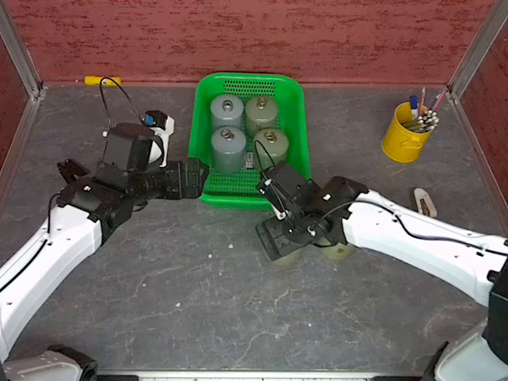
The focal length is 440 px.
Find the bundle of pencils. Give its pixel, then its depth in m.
(423, 119), 0.941 m
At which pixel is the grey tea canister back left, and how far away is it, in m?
(226, 110), 1.059 m
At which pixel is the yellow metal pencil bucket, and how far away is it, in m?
(401, 143), 1.018 m
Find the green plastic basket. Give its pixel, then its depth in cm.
(287, 90), 111.1 cm
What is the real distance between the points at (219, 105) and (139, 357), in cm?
55.8
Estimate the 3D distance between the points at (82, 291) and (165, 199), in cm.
31.0
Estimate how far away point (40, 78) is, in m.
1.256
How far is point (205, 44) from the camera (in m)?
1.163
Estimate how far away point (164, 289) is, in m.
0.881
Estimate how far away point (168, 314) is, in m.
0.849
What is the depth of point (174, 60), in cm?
120.6
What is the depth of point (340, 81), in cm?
127.6
